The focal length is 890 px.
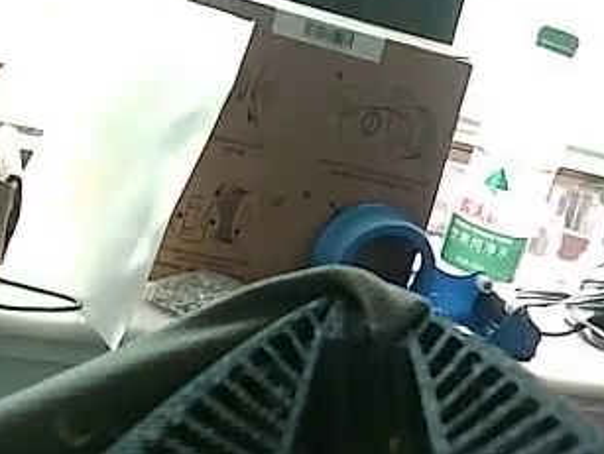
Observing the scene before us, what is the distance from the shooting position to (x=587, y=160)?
916 mm

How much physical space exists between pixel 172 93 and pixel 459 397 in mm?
448

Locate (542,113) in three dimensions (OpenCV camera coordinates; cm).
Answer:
(18.8, -8.9, 68.2)

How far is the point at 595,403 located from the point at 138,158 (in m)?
0.34

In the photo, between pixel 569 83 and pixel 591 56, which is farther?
pixel 591 56

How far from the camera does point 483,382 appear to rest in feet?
0.36

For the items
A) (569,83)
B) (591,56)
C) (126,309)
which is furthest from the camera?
(591,56)

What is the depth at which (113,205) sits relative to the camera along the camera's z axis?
1.770 ft

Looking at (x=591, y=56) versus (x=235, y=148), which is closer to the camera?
(x=235, y=148)

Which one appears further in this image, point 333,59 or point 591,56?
point 591,56

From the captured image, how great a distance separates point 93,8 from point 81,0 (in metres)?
0.01

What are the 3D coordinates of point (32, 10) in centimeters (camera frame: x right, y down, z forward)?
(-22.2, -18.0, 76.6)

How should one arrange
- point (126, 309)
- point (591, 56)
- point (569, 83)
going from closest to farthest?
1. point (126, 309)
2. point (569, 83)
3. point (591, 56)

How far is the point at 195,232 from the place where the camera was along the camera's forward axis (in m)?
0.61

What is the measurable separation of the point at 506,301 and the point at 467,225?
0.08 meters

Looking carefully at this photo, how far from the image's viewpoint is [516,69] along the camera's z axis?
0.69 meters

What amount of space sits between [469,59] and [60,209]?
29.7 cm

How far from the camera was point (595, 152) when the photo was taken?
0.93 m

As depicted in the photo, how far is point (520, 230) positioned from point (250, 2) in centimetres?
27.8

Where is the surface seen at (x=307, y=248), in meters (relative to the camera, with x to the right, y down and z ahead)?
(0.004, 0.015, 0.636)

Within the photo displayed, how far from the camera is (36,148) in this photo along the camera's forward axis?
0.66 metres

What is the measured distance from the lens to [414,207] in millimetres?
650

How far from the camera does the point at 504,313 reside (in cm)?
63.6
